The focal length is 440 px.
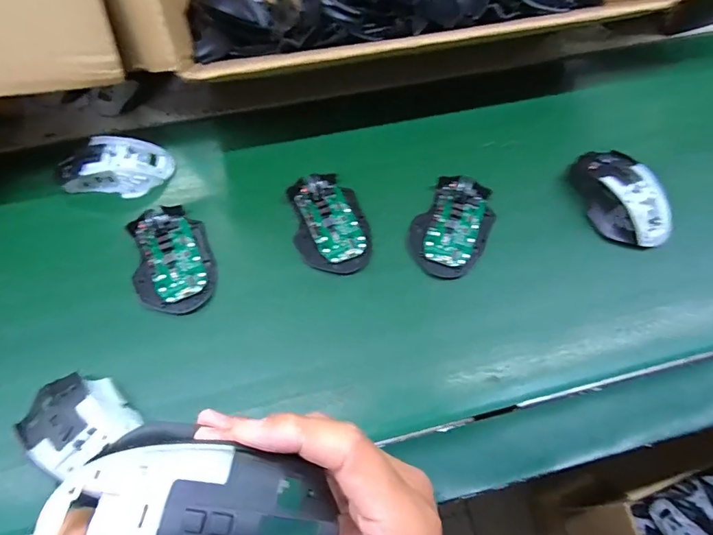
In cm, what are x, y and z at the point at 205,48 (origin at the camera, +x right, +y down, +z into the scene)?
(-17.0, -24.7, 49.2)

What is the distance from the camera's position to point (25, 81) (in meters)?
0.379

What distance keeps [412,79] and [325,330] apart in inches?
14.23

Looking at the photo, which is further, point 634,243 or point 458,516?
point 458,516

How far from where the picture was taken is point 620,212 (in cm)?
43.2

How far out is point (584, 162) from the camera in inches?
18.53

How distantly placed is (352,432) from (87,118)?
0.519 m

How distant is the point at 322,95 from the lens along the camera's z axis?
571 millimetres

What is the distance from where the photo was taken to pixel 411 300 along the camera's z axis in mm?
426

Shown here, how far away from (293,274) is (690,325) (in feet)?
1.269

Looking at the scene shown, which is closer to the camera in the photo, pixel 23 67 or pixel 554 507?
pixel 23 67

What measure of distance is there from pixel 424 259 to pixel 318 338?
129mm

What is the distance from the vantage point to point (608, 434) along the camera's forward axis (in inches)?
14.10

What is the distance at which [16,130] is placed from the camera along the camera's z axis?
504mm

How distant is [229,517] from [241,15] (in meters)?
0.537

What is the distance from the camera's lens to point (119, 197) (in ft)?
1.525

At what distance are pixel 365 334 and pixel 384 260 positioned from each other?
0.245 ft

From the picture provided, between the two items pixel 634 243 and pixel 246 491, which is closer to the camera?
pixel 246 491

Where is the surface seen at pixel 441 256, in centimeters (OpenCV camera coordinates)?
(8.3, -1.1, 42.7)

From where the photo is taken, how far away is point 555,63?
0.597 metres

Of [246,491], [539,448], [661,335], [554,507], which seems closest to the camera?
[246,491]

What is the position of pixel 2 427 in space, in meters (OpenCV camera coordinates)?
(-0.296, 0.134, 0.365)

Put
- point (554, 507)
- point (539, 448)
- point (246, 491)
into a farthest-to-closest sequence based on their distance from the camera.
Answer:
1. point (554, 507)
2. point (539, 448)
3. point (246, 491)
